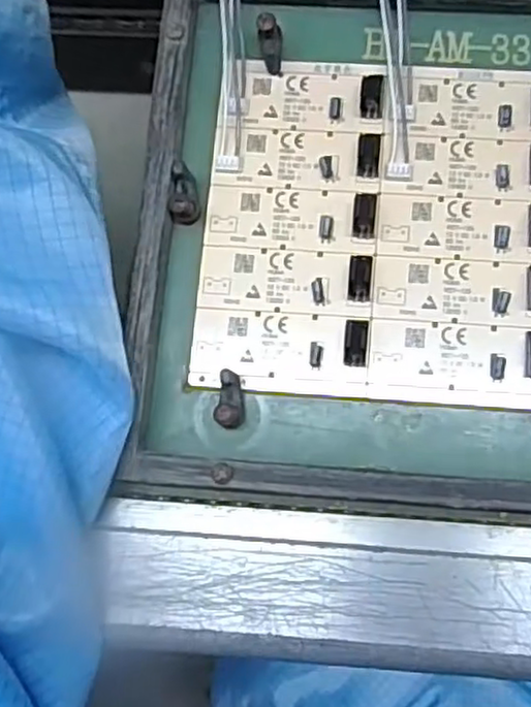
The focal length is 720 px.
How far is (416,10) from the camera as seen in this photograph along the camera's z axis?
0.893ft

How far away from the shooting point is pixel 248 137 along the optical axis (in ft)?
0.906

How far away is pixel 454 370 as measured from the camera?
0.831 feet

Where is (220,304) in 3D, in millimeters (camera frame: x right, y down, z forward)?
(-16, -18, 270)

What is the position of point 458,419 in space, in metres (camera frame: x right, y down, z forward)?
(0.069, 0.023, 0.251)

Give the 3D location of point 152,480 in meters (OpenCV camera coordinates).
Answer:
(-0.038, 0.043, 0.254)

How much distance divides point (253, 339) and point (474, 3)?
0.156 meters

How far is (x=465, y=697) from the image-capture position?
1.413 ft

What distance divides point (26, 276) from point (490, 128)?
0.175m

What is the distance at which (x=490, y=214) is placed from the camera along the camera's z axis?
0.259 meters

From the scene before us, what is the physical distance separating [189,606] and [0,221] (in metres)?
0.139

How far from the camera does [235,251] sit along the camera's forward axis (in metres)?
0.271

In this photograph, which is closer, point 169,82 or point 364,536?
point 364,536

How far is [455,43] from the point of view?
0.271 metres

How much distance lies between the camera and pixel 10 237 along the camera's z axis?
231 millimetres

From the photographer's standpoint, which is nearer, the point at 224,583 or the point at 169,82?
the point at 224,583

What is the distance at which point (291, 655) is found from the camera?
24.0cm

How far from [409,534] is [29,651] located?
0.127m

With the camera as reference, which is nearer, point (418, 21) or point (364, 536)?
point (364, 536)

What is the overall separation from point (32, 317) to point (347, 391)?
0.356 ft

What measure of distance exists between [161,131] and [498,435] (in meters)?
0.168
